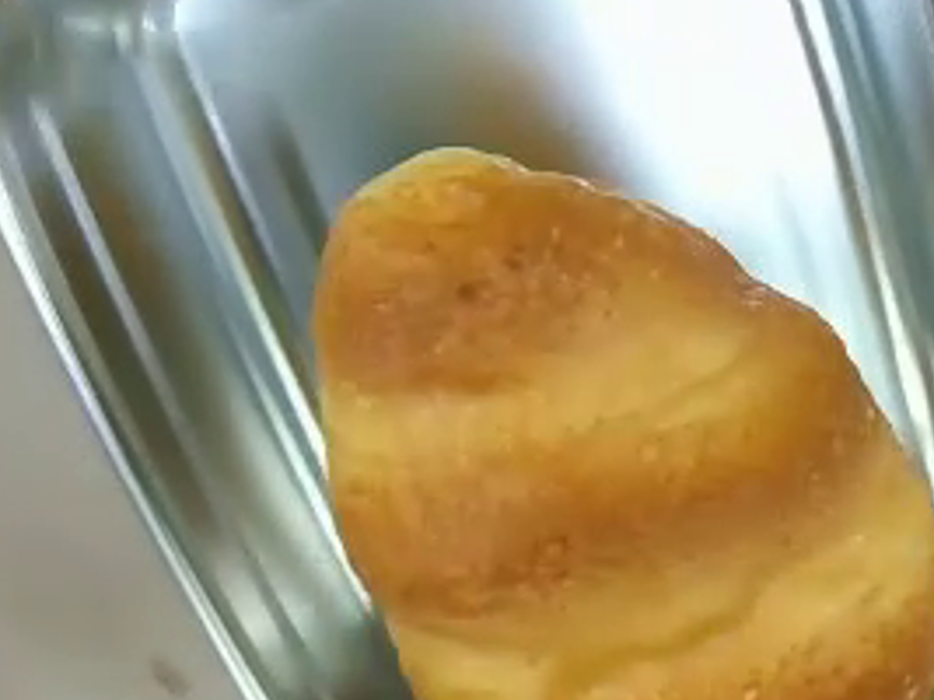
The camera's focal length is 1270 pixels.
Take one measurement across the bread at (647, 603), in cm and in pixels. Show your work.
Real size ≈ 4.9 cm
Edge pixels: (413, 697), (930, 491)
Apparent size = √((930 − 413)² + (697 − 491)²) = 557 px
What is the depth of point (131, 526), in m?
0.224
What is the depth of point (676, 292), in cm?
10.0
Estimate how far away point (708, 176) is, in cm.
21.0
